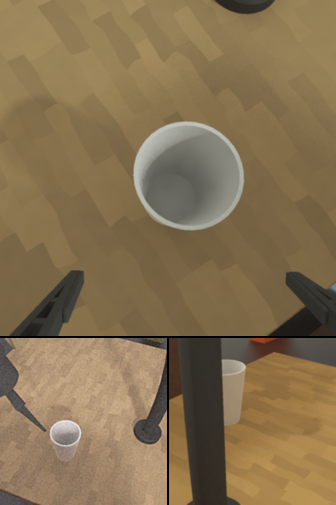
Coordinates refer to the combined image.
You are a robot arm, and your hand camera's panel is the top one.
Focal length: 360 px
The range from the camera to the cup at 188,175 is 35.9 cm.
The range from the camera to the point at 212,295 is 35.0 cm.
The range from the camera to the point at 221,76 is 40.7 cm.
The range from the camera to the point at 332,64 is 42.6 cm.
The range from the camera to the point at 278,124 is 40.0 cm.
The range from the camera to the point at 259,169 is 38.6 cm.
